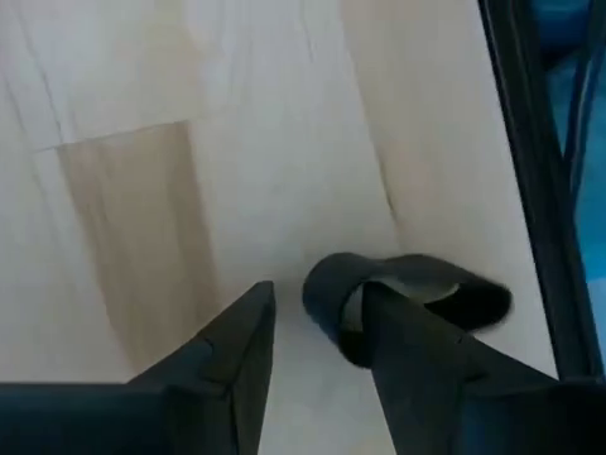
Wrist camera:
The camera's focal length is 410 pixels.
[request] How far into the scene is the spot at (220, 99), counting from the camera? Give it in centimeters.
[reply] 10.5 centimeters
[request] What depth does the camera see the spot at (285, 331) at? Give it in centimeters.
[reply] 11.2 centimeters
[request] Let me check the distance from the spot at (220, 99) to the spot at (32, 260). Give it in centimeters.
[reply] 5.9 centimeters
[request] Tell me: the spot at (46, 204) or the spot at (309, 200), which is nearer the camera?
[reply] the spot at (46, 204)
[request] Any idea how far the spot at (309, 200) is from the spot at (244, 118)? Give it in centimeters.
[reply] 2.8 centimeters
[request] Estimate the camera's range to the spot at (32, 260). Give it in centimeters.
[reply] 9.0 centimeters
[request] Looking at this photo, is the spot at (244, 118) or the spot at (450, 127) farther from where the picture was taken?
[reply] the spot at (450, 127)
